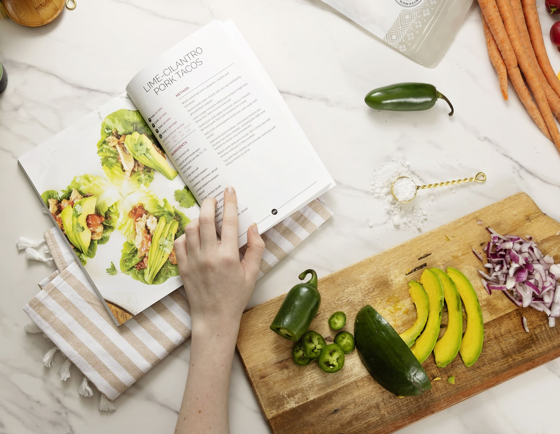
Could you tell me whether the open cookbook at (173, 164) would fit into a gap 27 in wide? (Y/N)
Y
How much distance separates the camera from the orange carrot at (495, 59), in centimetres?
About 72 cm
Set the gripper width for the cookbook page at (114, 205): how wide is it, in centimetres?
About 17 cm
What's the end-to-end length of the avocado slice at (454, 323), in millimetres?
About 115 mm
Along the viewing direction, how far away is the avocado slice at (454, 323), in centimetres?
About 66 cm
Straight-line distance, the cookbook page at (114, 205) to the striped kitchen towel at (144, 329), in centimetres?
About 17 cm
